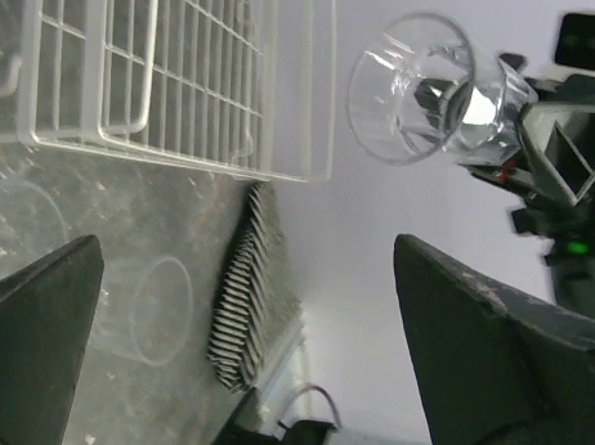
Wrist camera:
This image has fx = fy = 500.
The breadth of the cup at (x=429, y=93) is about 8 centimetres.
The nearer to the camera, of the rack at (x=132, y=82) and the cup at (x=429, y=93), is the cup.
